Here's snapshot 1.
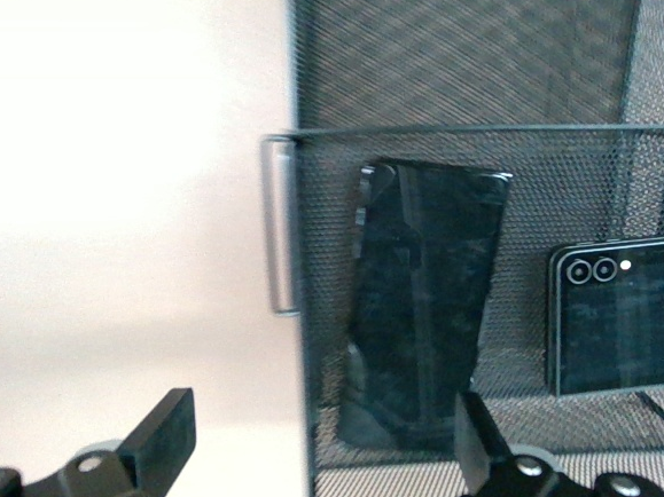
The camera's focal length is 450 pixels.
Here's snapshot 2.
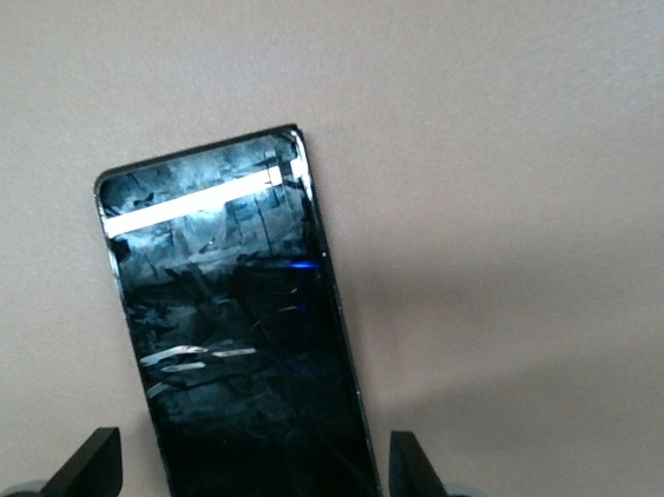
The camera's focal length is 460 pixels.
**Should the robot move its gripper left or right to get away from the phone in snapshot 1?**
left

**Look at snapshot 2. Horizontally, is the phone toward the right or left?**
left

